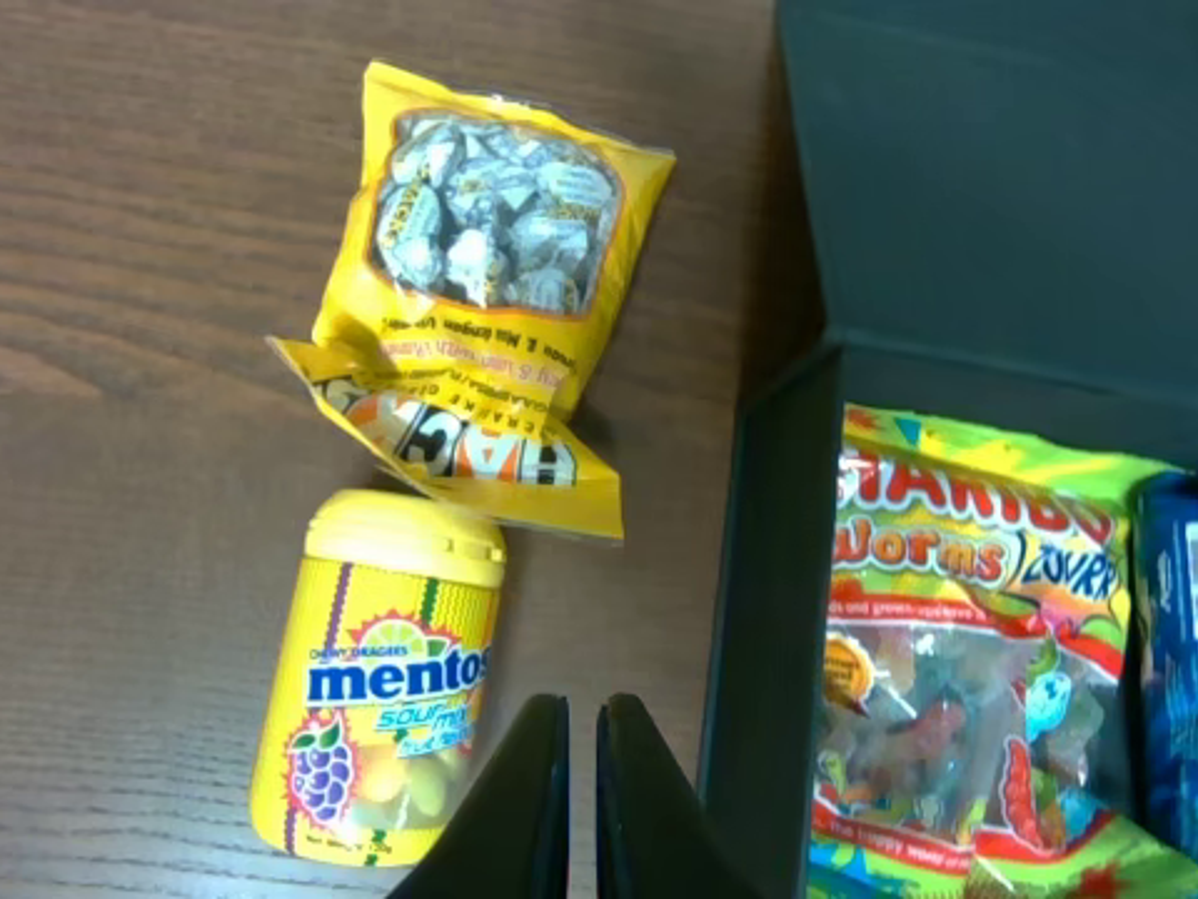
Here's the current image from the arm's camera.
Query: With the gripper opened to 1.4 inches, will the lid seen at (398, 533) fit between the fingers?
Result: yes
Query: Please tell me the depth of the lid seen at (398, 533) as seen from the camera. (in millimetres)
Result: around 211 millimetres
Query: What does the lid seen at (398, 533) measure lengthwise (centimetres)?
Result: around 5.2 centimetres
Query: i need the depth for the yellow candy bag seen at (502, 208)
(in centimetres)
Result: around 25.5 centimetres
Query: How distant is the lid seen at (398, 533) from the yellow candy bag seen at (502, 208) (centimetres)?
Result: around 11.0 centimetres
